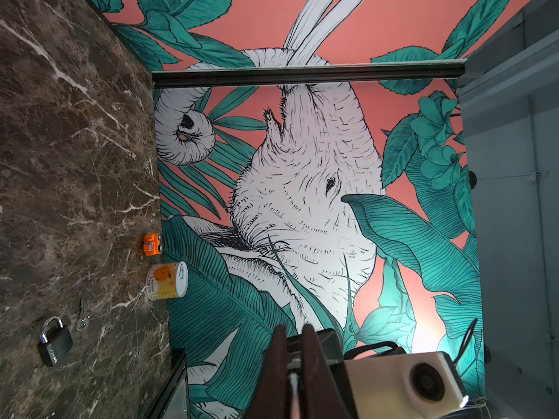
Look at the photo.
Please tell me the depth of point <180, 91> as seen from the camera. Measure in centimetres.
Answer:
70.8
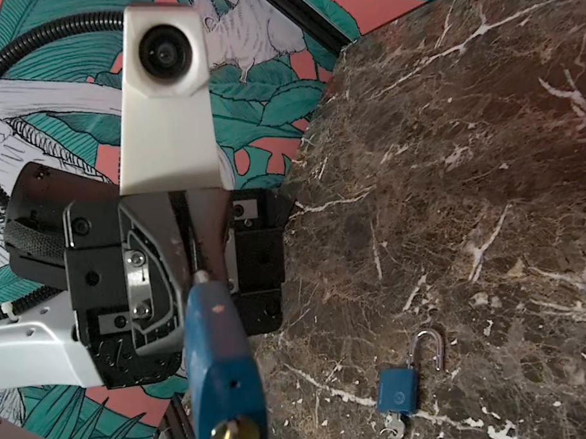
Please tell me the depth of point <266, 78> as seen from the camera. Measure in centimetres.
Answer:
85.6
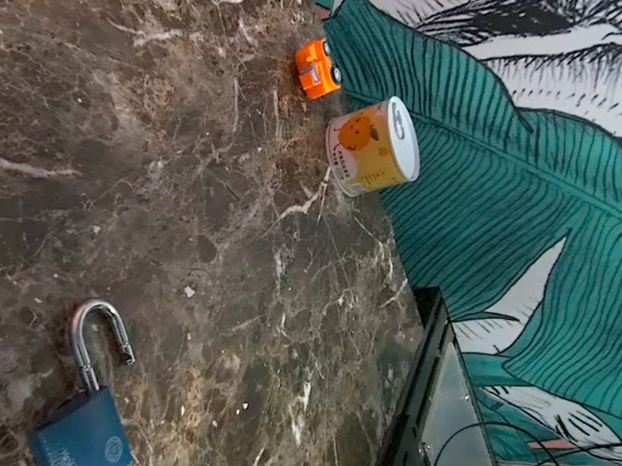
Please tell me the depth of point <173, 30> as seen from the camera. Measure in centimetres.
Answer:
32.3
